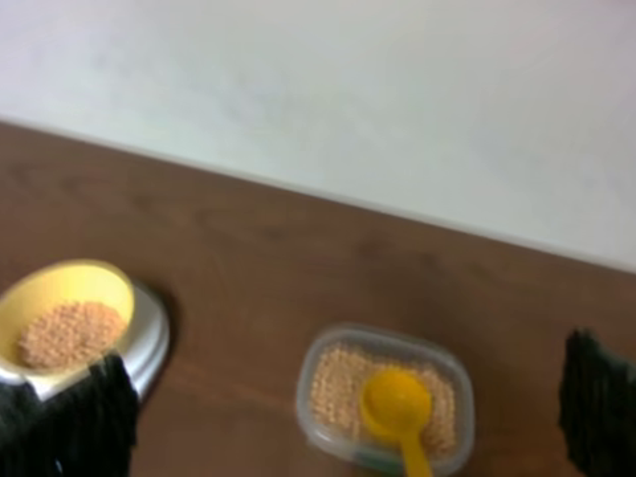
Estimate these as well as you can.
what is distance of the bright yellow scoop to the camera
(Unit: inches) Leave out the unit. 15.7
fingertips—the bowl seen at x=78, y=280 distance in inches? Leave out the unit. 16.6
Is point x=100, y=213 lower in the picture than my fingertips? no
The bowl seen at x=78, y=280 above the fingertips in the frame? yes
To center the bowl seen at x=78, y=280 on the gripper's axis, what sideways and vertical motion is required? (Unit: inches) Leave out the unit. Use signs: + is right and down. (-10.2, 5.8)
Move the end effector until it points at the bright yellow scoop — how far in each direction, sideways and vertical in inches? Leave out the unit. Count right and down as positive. (2.2, 9.0)
